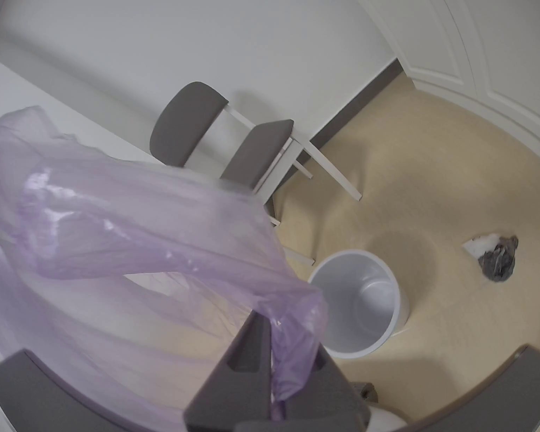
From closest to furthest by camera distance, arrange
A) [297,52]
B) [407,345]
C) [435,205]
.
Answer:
[407,345] → [435,205] → [297,52]

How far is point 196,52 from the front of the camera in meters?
0.63

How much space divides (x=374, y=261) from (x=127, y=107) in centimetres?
126.9

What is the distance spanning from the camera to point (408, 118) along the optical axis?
617 mm

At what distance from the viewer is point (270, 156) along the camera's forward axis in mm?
476

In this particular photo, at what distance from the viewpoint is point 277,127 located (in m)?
0.50

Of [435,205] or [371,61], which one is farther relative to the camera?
[371,61]

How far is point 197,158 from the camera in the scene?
0.94m

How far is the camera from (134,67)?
605 millimetres

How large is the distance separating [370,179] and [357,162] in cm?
13.1

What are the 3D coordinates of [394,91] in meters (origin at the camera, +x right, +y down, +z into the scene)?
(0.668, -0.664, 0.726)

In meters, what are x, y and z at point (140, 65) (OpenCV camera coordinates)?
(-0.646, -0.731, 0.606)

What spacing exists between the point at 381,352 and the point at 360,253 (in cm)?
33.7

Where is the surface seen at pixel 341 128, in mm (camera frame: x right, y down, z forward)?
(420, -514, 962)

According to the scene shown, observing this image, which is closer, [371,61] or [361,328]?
[361,328]

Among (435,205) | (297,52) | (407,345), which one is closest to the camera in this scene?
(407,345)

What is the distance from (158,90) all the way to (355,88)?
105.1 centimetres

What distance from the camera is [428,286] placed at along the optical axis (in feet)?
1.25

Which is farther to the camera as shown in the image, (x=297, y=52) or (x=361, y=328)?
(x=297, y=52)

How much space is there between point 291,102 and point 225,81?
1.175 ft

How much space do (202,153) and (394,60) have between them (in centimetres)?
124.3

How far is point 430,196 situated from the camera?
1.521 ft

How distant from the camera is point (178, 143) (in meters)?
0.69
